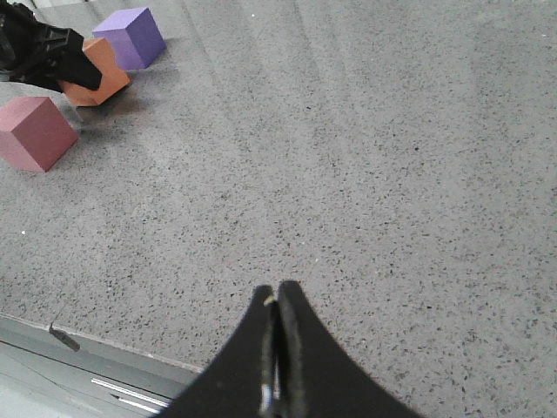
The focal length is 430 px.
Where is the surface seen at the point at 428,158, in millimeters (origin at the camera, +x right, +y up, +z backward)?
(122, 32, -344)

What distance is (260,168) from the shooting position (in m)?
0.391

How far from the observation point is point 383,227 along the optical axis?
31.0 centimetres

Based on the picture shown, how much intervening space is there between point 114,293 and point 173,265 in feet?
0.162

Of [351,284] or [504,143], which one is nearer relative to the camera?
[351,284]

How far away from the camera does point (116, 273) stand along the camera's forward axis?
0.348 meters

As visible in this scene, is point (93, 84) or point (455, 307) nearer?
point (455, 307)

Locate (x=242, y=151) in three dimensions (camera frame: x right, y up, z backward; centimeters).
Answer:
(-3.2, 4.6, -41.6)

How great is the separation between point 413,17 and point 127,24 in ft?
1.177

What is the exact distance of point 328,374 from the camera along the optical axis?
0.235ft

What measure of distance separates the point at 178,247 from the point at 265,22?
390 millimetres

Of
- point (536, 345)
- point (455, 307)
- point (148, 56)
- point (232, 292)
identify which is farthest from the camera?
point (148, 56)

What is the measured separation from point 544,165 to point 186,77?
1.350ft

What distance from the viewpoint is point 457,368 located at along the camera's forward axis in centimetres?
23.3

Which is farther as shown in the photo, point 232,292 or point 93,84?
point 93,84

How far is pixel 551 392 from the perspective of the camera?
0.703ft

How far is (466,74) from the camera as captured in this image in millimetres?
406

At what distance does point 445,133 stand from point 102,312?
307 mm

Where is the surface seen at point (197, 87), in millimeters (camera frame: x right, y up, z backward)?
(-96, 136, -525)

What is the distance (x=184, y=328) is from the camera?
0.970 ft

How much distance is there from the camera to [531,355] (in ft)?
0.749

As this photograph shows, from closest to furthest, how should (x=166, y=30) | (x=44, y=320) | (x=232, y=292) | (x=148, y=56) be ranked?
(x=232, y=292), (x=44, y=320), (x=148, y=56), (x=166, y=30)

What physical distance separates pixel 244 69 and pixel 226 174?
187 mm
